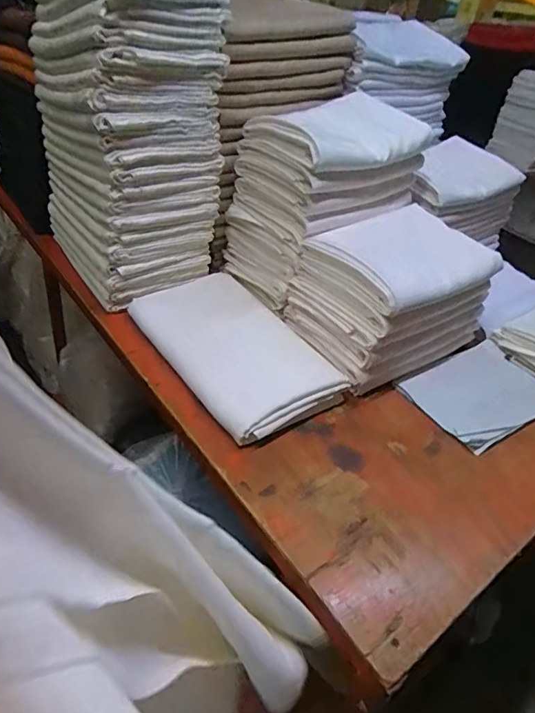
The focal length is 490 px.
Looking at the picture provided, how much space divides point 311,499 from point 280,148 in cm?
70.5

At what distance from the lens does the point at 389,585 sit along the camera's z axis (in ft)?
2.28

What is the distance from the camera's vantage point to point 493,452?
0.92 meters

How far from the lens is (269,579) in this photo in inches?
22.65

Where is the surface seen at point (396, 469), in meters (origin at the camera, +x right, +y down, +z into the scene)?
(0.220, 0.192, 0.858)

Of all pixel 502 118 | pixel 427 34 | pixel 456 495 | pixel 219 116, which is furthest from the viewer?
pixel 502 118

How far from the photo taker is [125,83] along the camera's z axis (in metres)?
0.84

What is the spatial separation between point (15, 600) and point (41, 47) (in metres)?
1.18

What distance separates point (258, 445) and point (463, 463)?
1.201 feet

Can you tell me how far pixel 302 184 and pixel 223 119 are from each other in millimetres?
239

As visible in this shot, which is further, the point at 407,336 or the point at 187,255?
the point at 187,255

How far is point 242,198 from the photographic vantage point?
1.14m

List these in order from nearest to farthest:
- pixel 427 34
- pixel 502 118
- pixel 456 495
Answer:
pixel 456 495 < pixel 427 34 < pixel 502 118

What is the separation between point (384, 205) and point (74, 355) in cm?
96.3

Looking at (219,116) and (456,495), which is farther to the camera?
(219,116)

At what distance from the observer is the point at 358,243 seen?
1063mm

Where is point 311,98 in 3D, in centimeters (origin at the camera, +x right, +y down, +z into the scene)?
(10.9, -64.0, 117.2)

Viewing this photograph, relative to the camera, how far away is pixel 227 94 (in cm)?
98.5

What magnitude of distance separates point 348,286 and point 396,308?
11.4 cm

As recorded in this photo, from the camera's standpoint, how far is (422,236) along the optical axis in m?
1.10

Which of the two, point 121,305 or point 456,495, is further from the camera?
point 121,305

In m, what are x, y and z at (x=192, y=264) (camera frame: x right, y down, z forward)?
(-0.181, -0.221, 1.136)

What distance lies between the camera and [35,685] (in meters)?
0.19
